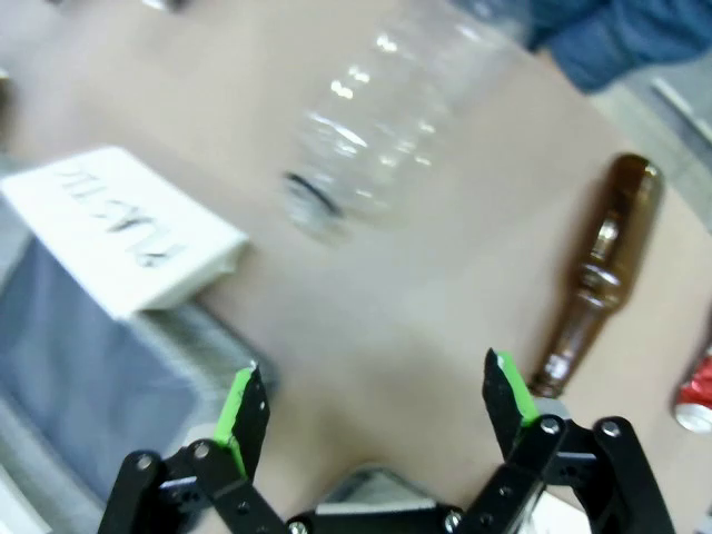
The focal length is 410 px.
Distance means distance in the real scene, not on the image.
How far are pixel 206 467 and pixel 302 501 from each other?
0.181 meters

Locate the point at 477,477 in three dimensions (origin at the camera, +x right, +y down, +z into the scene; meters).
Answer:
(0.085, 0.131, 0.236)

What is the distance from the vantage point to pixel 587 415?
218 millimetres

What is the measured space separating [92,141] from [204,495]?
0.945 feet

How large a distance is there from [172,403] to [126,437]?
50mm

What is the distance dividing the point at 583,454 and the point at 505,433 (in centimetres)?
3.2

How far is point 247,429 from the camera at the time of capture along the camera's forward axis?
0.398ft

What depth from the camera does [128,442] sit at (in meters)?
0.237

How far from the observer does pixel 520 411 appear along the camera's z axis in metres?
0.106

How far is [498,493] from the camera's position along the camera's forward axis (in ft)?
0.241

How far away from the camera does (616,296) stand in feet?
0.650

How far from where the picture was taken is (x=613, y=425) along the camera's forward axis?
8.6 cm

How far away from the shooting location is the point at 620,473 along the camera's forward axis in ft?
0.235

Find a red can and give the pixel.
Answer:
[700,394]

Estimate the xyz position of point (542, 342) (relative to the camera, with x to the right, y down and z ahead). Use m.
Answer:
(0.118, 0.039, 0.227)
